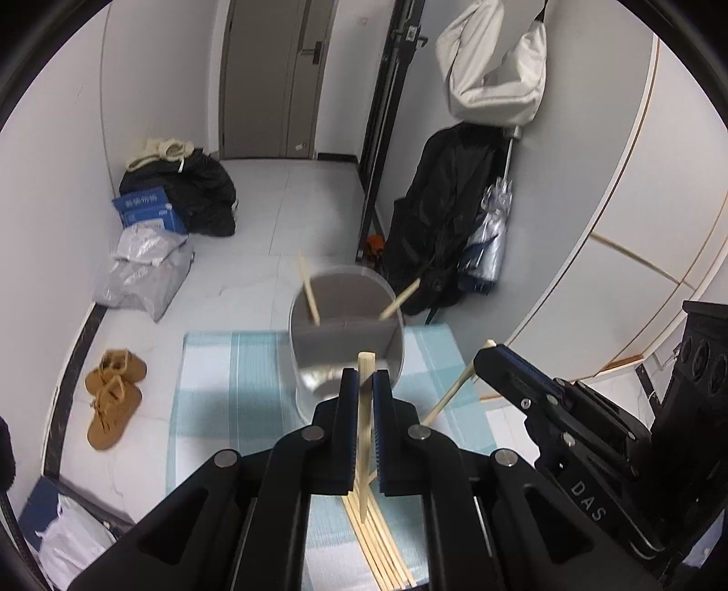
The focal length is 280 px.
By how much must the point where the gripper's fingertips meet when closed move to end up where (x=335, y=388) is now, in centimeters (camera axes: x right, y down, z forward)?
(-2.7, 4.0, 13.2)

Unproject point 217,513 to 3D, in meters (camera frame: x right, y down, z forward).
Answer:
(-0.035, 0.049, 0.047)

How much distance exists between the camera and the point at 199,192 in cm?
99.6

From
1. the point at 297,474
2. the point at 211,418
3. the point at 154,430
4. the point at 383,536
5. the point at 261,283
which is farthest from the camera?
the point at 261,283

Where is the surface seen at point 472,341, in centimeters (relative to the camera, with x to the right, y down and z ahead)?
(24.8, 7.1, 60.6)

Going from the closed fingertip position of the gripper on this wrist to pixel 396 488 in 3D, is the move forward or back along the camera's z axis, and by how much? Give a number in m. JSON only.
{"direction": "back", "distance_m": 0.064}

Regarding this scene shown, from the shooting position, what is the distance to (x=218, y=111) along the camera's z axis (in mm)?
1642

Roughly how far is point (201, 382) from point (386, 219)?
1.14 meters

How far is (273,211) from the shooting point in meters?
1.47

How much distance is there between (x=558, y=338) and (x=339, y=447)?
613 millimetres

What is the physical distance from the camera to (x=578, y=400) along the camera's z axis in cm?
12.4

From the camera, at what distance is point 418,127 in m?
0.86

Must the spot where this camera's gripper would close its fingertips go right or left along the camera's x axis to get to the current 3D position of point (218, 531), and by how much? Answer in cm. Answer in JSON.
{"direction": "left", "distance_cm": 3.2}

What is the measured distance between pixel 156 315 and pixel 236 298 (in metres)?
0.33

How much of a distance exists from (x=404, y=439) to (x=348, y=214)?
160.3cm

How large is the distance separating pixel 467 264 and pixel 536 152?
0.844 feet

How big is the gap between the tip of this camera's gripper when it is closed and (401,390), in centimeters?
27.7

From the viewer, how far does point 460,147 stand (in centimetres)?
41.7

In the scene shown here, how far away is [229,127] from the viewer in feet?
5.95

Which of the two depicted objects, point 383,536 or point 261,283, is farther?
point 261,283

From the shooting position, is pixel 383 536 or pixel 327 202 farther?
pixel 327 202

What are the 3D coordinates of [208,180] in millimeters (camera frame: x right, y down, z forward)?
(-684, -572, 1008)

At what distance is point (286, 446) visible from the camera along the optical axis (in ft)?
0.24

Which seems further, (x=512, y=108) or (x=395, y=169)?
(x=395, y=169)

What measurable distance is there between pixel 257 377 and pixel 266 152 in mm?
2363

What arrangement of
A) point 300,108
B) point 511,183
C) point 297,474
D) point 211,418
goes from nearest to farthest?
point 297,474, point 211,418, point 511,183, point 300,108

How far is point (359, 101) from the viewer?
1834 mm
